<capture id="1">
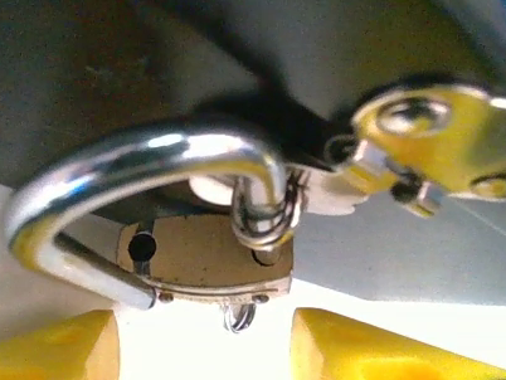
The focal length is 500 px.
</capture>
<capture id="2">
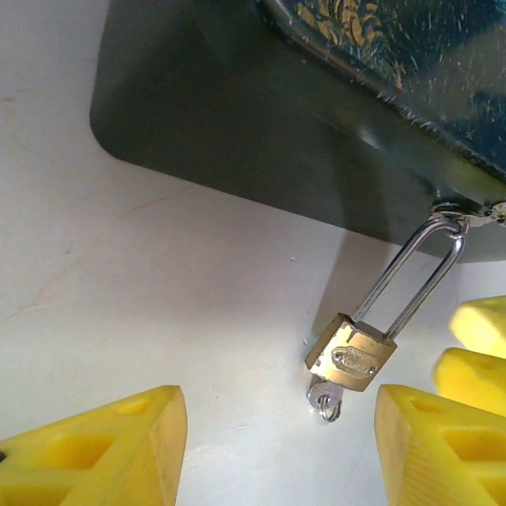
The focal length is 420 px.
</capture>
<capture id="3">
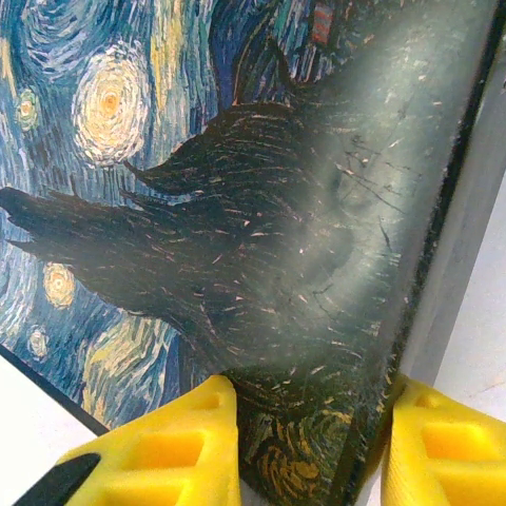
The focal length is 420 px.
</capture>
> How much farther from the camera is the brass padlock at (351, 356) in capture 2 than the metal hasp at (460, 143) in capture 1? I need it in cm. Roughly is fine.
11 centimeters
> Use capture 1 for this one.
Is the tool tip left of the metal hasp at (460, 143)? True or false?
true
